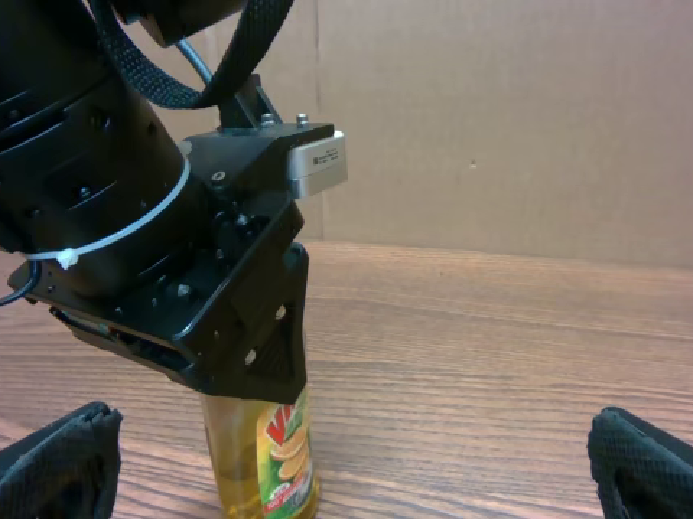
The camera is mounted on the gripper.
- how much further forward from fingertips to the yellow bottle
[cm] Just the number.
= 9.2
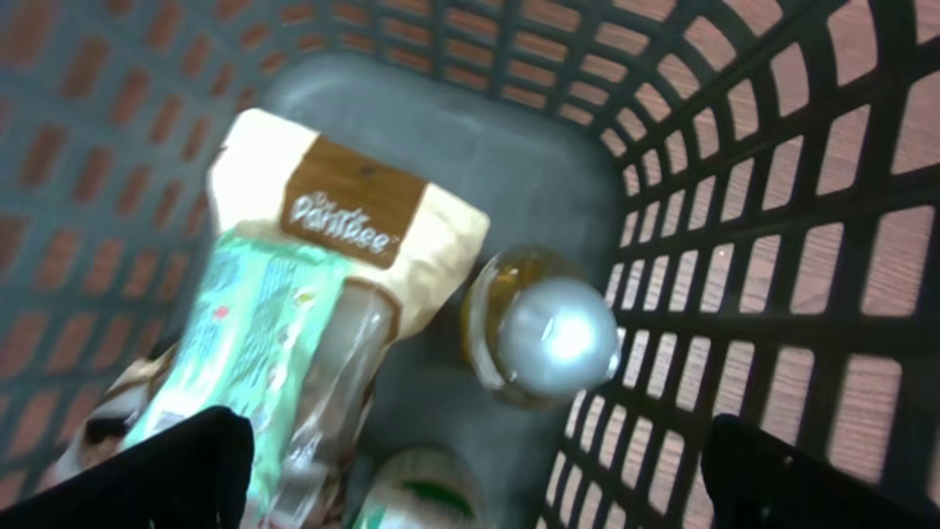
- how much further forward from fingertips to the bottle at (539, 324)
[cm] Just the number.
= 3.4
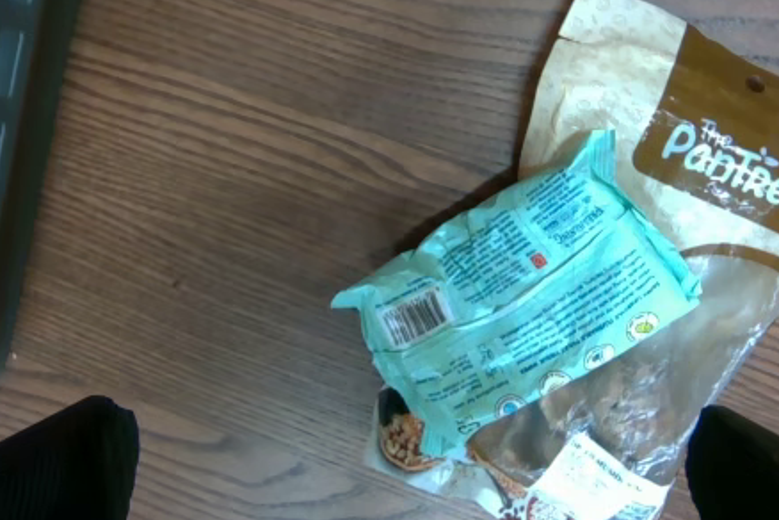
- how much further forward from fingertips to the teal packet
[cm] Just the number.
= 11.3
